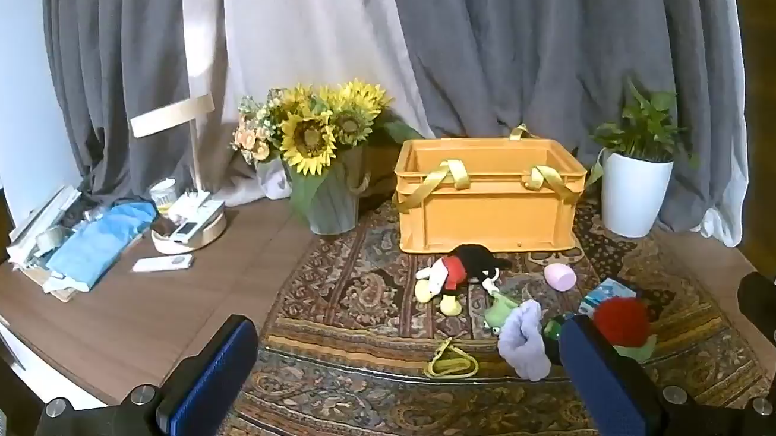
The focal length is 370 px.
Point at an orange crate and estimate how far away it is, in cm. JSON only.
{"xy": [486, 196], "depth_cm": 54.1}
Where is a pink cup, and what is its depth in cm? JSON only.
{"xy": [560, 277], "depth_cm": 47.0}
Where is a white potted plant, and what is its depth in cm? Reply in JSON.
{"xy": [636, 179], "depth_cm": 53.8}
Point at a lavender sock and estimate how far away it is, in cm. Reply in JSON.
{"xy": [524, 341], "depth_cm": 35.3}
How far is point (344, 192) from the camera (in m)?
0.631
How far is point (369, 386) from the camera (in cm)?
36.3
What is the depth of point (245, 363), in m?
0.092
